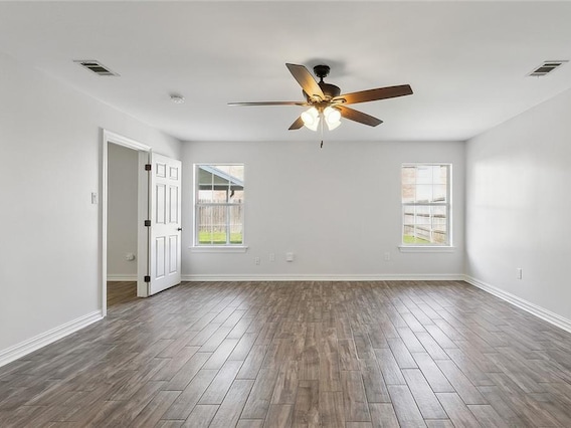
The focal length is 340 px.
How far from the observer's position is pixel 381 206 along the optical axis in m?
6.06

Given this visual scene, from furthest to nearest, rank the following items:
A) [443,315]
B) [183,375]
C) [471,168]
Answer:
[471,168], [443,315], [183,375]

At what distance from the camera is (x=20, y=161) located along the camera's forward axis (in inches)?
116

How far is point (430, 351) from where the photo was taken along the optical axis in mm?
2870

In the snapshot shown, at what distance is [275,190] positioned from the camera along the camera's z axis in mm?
6144

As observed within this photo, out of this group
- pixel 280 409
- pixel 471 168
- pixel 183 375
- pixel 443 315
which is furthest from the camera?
pixel 471 168

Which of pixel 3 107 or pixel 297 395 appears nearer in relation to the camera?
pixel 297 395

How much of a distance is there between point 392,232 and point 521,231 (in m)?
2.10

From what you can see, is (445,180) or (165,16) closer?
(165,16)

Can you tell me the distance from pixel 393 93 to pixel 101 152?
3.33 m

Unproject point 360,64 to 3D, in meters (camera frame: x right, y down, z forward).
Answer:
(0.65, -1.29, 2.88)

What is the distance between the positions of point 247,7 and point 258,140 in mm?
3928

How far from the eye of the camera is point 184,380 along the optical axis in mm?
2439

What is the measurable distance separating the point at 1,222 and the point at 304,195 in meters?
4.26

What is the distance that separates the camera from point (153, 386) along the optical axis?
2361mm

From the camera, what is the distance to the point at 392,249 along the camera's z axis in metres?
6.04

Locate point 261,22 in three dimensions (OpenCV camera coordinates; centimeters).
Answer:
(-16, -130, 229)

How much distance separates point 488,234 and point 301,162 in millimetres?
3314

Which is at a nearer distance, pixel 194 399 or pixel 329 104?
pixel 194 399

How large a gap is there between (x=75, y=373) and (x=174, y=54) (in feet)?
8.56

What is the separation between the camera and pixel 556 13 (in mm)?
2099

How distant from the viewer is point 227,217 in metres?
6.29

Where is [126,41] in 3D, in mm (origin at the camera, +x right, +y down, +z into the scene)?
(-1201, -1304, 2589)
